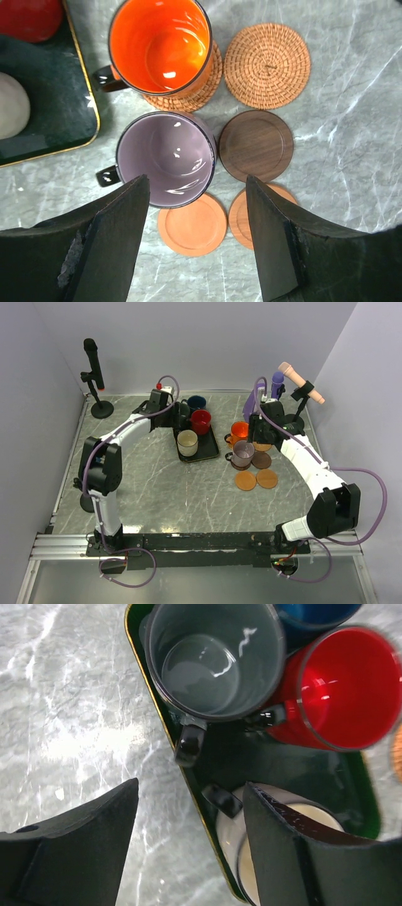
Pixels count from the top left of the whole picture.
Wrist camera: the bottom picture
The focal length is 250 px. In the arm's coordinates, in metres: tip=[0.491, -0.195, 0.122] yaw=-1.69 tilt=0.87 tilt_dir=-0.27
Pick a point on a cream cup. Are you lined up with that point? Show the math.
Cream cup: at (235, 840)
Where the gripper would land if lowered straight down: (176, 771)
Error right in the picture ≈ 0.035 m
Error up in the picture ≈ -0.041 m
Picture right, in the arm's axes = (cos(yaw), sin(yaw)) = (cos(-1.69), sin(-1.69)) = (-0.119, -0.993)
Picture up, in the arm's axes = (-sin(yaw), cos(yaw)) = (0.993, -0.119)
Move = error right × picture right + error up × picture up = 0.035 × (-0.119, -0.993) + (-0.041) × (0.993, -0.119) = (-0.045, -0.030) m
Goal = tip + move = (0.491, -0.195) + (-0.045, -0.030) = (0.446, -0.225) m
Distance to move = √((-0.045)² + (-0.030)²) = 0.054 m
Lined up (within 0.02 m)? 0.054 ≥ 0.02, so no
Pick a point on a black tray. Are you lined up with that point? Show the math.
Black tray: at (313, 774)
Where the gripper would land if lowered straight down: (176, 771)
Error right in the picture ≈ 0.148 m
Error up in the picture ≈ -0.002 m
Picture right, in the arm's axes = (cos(yaw), sin(yaw)) = (cos(-1.69), sin(-1.69)) = (-0.119, -0.993)
Picture up, in the arm's axes = (-sin(yaw), cos(yaw)) = (0.993, -0.119)
Move = error right × picture right + error up × picture up = 0.148 × (-0.119, -0.993) + (-0.002) × (0.993, -0.119) = (-0.020, -0.147) m
Goal = tip + move = (0.491, -0.195) + (-0.020, -0.147) = (0.471, -0.342) m
Distance to move = √((-0.020)² + (-0.147)²) = 0.148 m
Lined up (within 0.02 m)? 0.148 ≥ 0.02, so no
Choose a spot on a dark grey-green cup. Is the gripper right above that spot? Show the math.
Dark grey-green cup: at (213, 657)
Where the gripper would land if lowered straight down: (176, 771)
Error right in the picture ≈ 0.030 m
Error up in the picture ≈ 0.108 m
Picture right, in the arm's axes = (cos(yaw), sin(yaw)) = (cos(-1.69), sin(-1.69)) = (-0.119, -0.993)
Picture up, in the arm's axes = (-sin(yaw), cos(yaw)) = (0.993, -0.119)
Move = error right × picture right + error up × picture up = 0.030 × (-0.119, -0.993) + 0.108 × (0.993, -0.119) = (0.104, -0.043) m
Goal = tip + move = (0.491, -0.195) + (0.104, -0.043) = (0.595, -0.238) m
Distance to move = √(0.104² + (-0.043)²) = 0.113 m
Lined up (within 0.02 m)? 0.113 ≥ 0.02, so no
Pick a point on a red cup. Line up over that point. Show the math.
Red cup: at (342, 685)
Where the gripper would land if lowered straight down: (176, 771)
Error right in the picture ≈ 0.142 m
Error up in the picture ≈ 0.082 m
Picture right, in the arm's axes = (cos(yaw), sin(yaw)) = (cos(-1.69), sin(-1.69)) = (-0.119, -0.993)
Picture up, in the arm's axes = (-sin(yaw), cos(yaw)) = (0.993, -0.119)
Move = error right × picture right + error up × picture up = 0.142 × (-0.119, -0.993) + 0.082 × (0.993, -0.119) = (0.065, -0.151) m
Goal = tip + move = (0.491, -0.195) + (0.065, -0.151) = (0.556, -0.346) m
Distance to move = √(0.065² + (-0.151)²) = 0.164 m
Lined up to begin with (within 0.02 m)? 0.164 ≥ 0.02, so no
